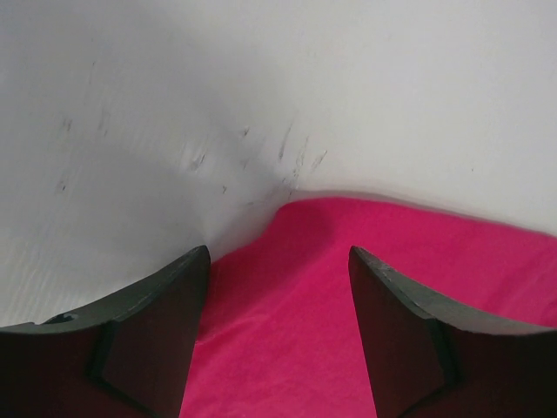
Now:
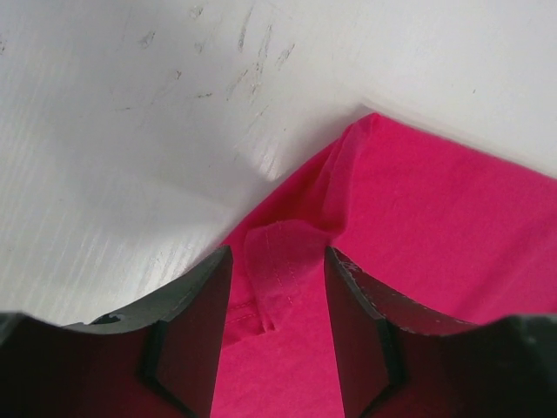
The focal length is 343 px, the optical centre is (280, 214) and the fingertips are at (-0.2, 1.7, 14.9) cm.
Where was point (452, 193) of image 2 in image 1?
[452, 256]
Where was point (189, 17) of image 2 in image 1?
[235, 139]
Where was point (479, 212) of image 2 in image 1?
[475, 267]
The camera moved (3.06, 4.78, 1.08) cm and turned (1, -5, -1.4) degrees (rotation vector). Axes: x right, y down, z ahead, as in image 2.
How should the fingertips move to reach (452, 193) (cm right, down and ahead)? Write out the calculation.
Match in image 1: (452, 256)
Lens distortion: small
With the camera's turn undone = (452, 256) rotated by (-1, 5, 1.4) degrees = (491, 269)
Parallax in y = 269 - 193 = 76 px
Pixels from centre = 269 - 214 = 55 px
Depth = (focal length * move down - pixels from centre * move ahead) / parallax = (343 * 4.78 - 55 * 1.08) / 76 = (1639.54 - 59.4) / 76 = 1580.14 / 76 = 20.8 cm
Right of the camera = (x - centre x) * depth / focal length = (452 - 280) * 20.8 / 343 = 10.4 cm
Down from the camera = (y - centre y) * depth / focal length = (193 - 214) * 20.8 / 343 = -1.3 cm
Offset = (right, down, depth) - fingertips = (10.4, -1.3, 20.8) - (-0.2, 1.7, 14.9) = (10.6, -3.0, 5.9) cm
Would the fingertips close on that exact spot? no
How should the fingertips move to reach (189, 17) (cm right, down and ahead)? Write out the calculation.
Match in image 1: (235, 139)
Lens distortion: small
With the camera's turn undone = (235, 139) rotated by (-1, 5, 1.4) degrees = (267, 145)
Parallax in y = 145 - 17 = 128 px
Pixels from centre = 145 - 214 = -69 px
Depth = (focal length * move down - pixels from centre * move ahead) / parallax = (343 * 4.78 - (-69) * 1.08) / 128 = (1639.54 - (-74.52)) / 128 = 1714.06 / 128 = 13.4 cm
Right of the camera = (x - centre x) * depth / focal length = (189 - 280) * 13.4 / 343 = -3.6 cm
Down from the camera = (y - centre y) * depth / focal length = (17 - 214) * 13.4 / 343 = -7.7 cm
Offset = (right, down, depth) - fingertips = (-3.6, -7.7, 13.4) - (-0.2, 1.7, 14.9) = (-3.4, -9.4, -1.5) cm
Would the fingertips close on that exact spot? no
